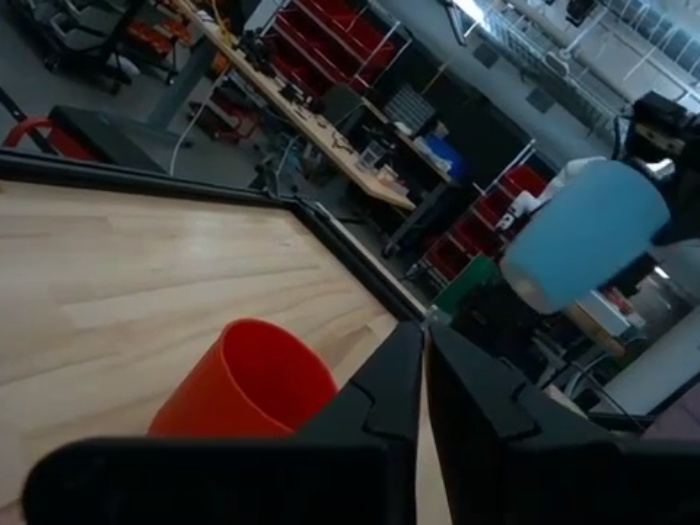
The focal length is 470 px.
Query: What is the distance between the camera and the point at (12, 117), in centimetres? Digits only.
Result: 213.4
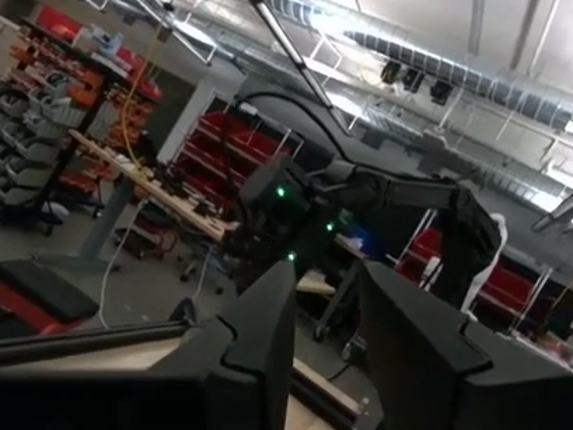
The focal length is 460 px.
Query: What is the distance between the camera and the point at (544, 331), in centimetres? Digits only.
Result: 330.7
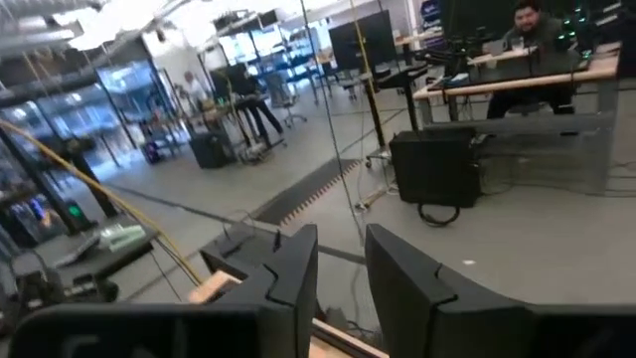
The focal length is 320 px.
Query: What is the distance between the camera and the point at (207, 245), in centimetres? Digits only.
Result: 155.5
